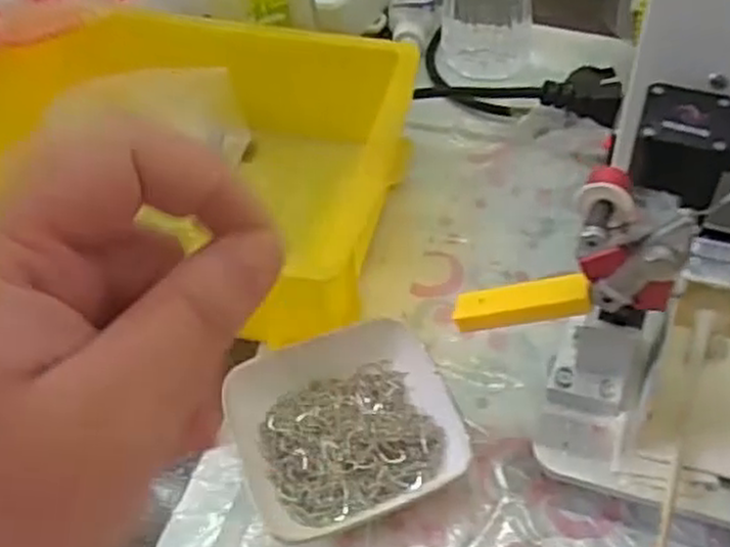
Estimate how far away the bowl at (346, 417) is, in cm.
37.2
